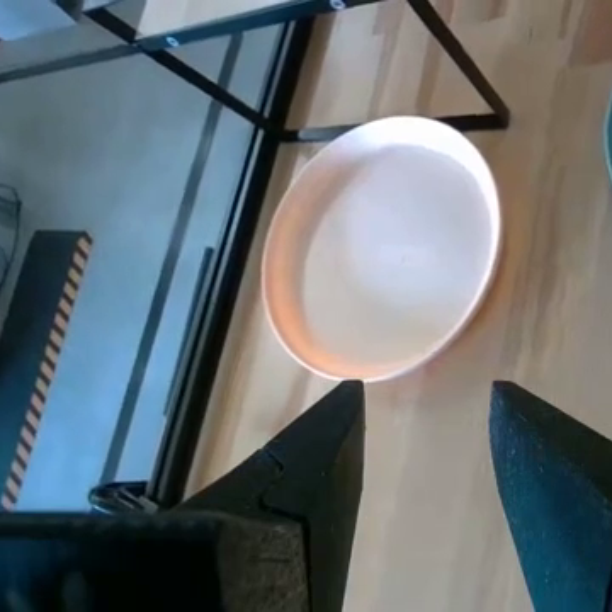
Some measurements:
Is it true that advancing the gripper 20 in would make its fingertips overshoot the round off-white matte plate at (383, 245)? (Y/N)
Y
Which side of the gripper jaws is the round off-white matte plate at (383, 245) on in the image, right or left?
left
